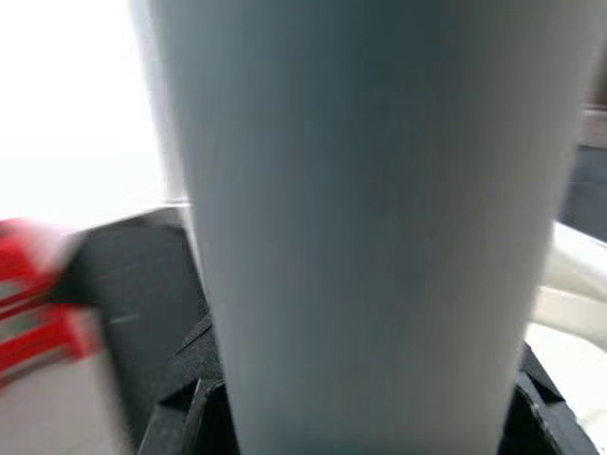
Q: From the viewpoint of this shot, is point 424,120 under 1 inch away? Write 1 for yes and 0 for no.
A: 0
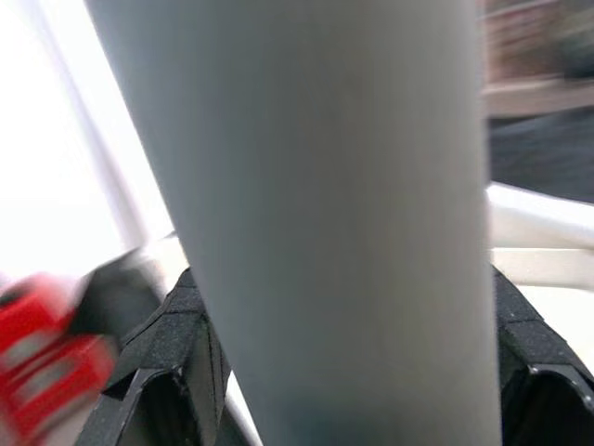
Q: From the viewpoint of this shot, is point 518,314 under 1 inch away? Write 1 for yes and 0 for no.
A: 0
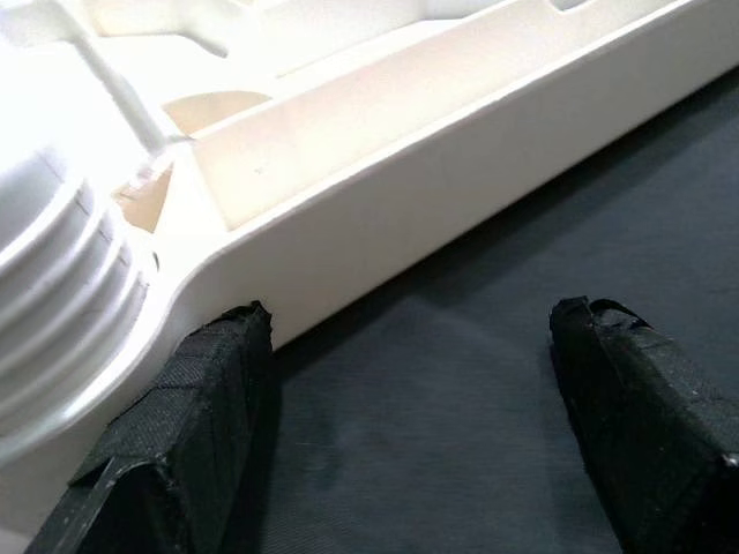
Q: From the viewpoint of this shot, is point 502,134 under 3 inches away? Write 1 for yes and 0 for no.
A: 0
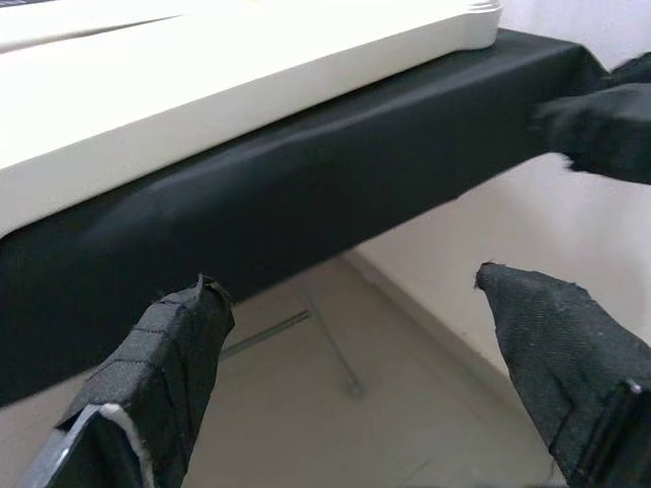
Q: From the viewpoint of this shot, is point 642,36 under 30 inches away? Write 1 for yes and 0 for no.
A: 1
